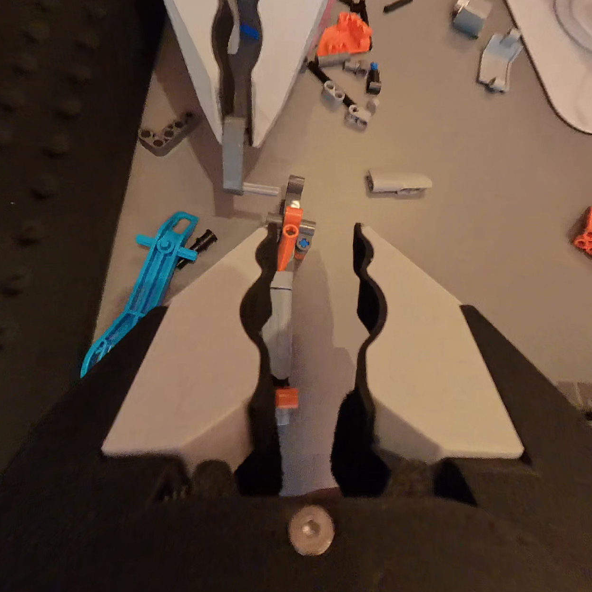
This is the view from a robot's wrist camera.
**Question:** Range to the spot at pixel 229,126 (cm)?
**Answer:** ~14.4 cm

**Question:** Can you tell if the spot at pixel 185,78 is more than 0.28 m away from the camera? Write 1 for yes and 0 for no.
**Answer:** 0

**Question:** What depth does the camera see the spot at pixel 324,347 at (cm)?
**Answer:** ~19.3 cm

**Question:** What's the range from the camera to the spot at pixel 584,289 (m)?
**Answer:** ~0.229 m

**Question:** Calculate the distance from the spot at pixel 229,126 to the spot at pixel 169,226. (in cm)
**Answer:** ~6.4 cm

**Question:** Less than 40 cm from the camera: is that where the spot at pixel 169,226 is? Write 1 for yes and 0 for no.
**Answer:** 1

